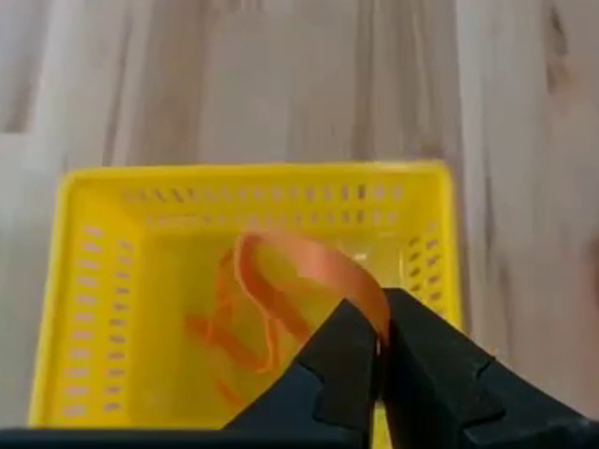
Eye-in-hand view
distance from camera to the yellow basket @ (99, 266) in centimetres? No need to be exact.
I'd estimate 23 centimeters.
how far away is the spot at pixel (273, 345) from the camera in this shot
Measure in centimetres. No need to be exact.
It's 25 centimeters away.
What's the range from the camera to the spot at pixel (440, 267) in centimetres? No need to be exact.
The depth is 21 centimeters.
